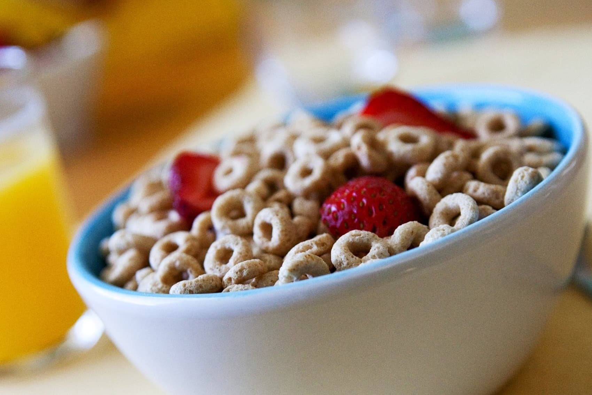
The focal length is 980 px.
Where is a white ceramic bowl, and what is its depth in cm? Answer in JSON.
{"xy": [371, 303], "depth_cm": 21.6}
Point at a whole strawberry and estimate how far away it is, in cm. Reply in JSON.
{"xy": [368, 207], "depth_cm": 25.0}
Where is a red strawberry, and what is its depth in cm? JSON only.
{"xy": [408, 113], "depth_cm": 30.1}
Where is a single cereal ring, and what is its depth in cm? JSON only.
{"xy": [408, 143], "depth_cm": 27.5}
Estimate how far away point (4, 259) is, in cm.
32.3
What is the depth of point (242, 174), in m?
0.284
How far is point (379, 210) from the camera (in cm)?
25.1
